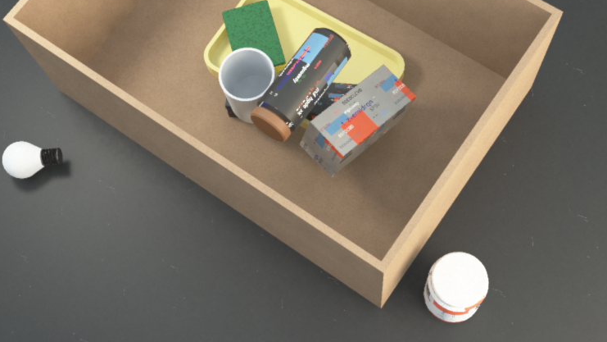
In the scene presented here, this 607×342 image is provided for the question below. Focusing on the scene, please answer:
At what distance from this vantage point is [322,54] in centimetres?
110.7

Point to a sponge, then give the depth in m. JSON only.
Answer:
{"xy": [255, 31], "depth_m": 1.304}

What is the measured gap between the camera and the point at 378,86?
117.2 centimetres

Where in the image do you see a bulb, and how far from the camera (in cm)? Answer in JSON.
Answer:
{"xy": [29, 159], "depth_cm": 124.4}

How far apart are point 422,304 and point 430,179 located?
0.595 ft

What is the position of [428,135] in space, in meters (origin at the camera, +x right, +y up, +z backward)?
(0.183, 0.052, -1.259)

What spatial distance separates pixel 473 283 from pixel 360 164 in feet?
0.863

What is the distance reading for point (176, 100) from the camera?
1307 mm

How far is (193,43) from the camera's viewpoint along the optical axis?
133.8cm

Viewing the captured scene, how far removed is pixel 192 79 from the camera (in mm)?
1317

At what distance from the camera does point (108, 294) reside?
121.6 centimetres

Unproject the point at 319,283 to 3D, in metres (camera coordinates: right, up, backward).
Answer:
(0.022, -0.157, -1.200)

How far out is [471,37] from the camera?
1241mm

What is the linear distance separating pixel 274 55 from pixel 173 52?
0.550 feet

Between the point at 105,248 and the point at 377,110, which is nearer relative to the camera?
the point at 377,110

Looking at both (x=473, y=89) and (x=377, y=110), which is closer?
(x=377, y=110)

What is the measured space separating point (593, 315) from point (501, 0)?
0.437m

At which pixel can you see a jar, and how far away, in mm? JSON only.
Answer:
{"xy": [301, 84], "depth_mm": 1095}

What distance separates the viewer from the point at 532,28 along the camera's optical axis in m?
1.124
